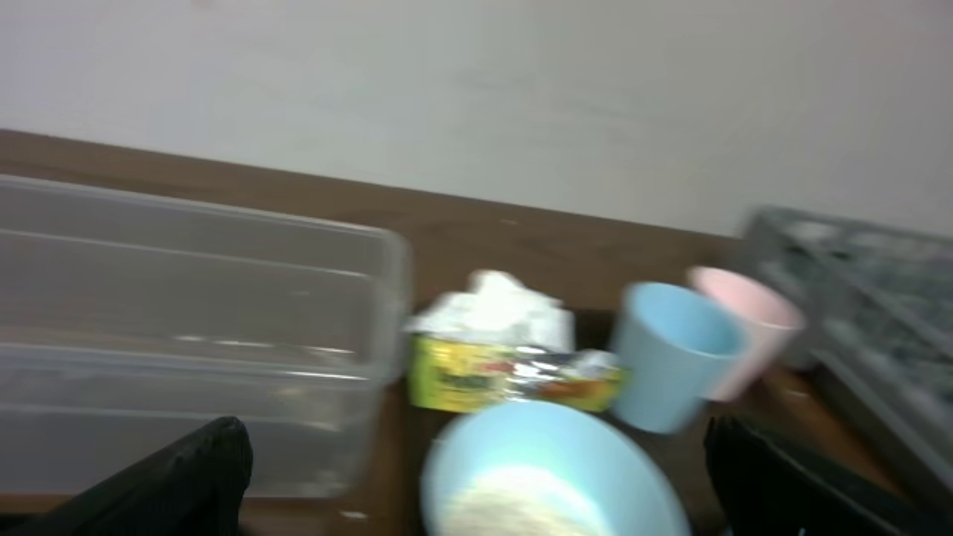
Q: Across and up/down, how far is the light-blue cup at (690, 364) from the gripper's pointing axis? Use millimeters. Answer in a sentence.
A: In the tool frame, pointing the fingers straight at the light-blue cup at (690, 364) calls for a shift of 124 millimetres right and 104 millimetres down.
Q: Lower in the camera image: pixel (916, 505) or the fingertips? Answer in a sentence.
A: In the camera image, pixel (916, 505) appears lower than the fingertips.
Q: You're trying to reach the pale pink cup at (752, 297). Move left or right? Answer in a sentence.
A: To bring the tool in line with the pale pink cup at (752, 297), nudge it right.
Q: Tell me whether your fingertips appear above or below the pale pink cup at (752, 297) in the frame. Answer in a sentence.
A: The fingertips appear below the pale pink cup at (752, 297) in the frame.
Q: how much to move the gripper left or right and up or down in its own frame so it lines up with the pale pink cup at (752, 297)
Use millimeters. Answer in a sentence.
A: The in-plane displacement from the gripper axis to the pale pink cup at (752, 297) amounts to 214 millimetres right and 114 millimetres down.
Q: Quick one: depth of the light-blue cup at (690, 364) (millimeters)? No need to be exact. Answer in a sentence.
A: The light-blue cup at (690, 364) appears at a camera distance of 285 millimetres.
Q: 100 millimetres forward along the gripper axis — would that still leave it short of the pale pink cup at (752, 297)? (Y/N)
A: Y
